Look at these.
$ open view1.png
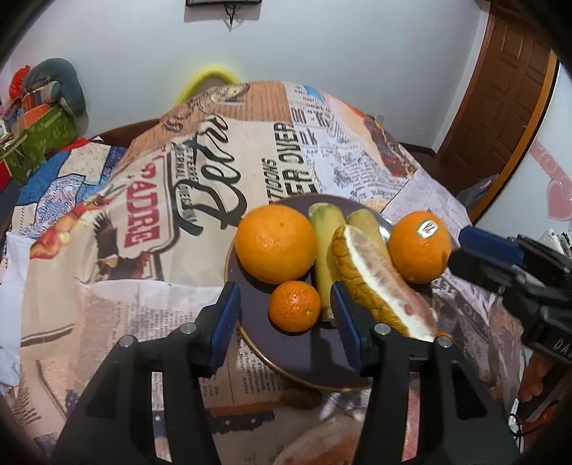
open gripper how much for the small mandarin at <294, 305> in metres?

0.036 m

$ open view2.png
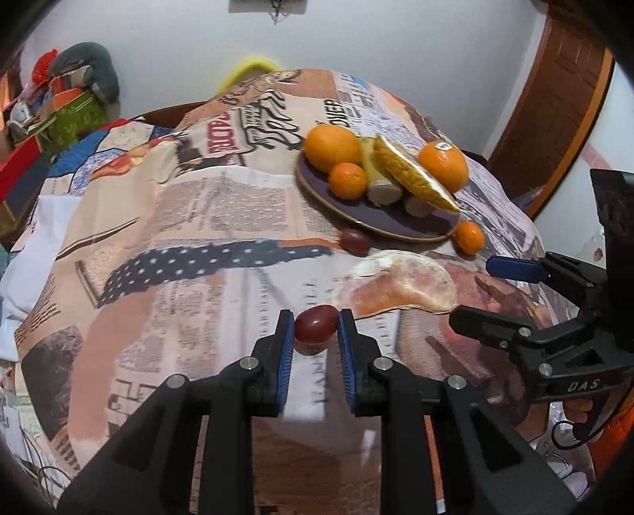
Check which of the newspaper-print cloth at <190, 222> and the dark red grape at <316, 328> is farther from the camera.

the newspaper-print cloth

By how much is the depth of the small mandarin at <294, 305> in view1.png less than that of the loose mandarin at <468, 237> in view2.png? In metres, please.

0.063 m

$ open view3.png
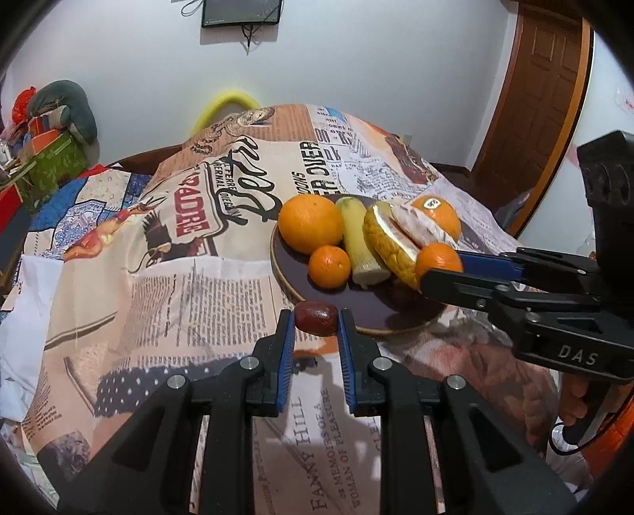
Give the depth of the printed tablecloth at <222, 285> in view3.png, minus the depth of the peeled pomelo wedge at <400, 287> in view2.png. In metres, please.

0.035 m

